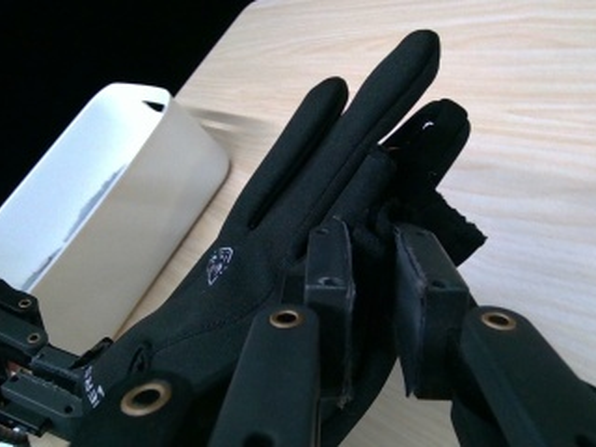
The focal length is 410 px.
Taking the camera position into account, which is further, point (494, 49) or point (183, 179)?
point (183, 179)

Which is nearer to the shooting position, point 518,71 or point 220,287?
point 220,287

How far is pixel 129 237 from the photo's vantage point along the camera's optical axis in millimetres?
365

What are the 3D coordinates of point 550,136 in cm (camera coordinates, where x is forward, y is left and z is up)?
(24.7, -16.1, 5.5)

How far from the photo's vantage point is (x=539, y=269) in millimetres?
212

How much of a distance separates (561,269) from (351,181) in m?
0.162

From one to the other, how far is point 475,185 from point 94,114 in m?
0.441

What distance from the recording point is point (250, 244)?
138 mm

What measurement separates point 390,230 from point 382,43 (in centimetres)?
35.5

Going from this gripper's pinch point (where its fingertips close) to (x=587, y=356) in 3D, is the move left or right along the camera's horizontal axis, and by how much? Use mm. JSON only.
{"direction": "right", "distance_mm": 120}

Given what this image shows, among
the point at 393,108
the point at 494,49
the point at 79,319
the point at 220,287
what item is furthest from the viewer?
the point at 79,319

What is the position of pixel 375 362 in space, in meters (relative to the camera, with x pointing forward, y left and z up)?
(0.108, -0.021, -0.038)

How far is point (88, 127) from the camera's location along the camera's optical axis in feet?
1.627

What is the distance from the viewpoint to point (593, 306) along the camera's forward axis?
190mm

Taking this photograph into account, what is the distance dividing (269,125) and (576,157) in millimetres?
293

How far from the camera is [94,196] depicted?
51.9 centimetres

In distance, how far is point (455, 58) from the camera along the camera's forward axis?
33.0cm

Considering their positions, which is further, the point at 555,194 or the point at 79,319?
the point at 79,319

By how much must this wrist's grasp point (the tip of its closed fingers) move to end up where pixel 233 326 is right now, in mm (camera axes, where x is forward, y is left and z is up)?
(9, 36, -24)

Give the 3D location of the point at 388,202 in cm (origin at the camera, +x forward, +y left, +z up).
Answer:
(10.9, -2.5, 0.6)

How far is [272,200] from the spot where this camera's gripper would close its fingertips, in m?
0.041

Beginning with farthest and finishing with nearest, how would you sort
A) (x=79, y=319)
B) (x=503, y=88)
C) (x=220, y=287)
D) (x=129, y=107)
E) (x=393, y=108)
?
(x=129, y=107)
(x=79, y=319)
(x=503, y=88)
(x=220, y=287)
(x=393, y=108)

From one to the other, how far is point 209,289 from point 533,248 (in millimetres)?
181

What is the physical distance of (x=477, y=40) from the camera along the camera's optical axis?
0.326m

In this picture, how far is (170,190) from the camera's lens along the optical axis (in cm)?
38.1

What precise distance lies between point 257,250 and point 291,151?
0.110 ft

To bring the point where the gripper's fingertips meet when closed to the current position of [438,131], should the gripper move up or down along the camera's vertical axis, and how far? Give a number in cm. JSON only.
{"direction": "up", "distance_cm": 3.3}
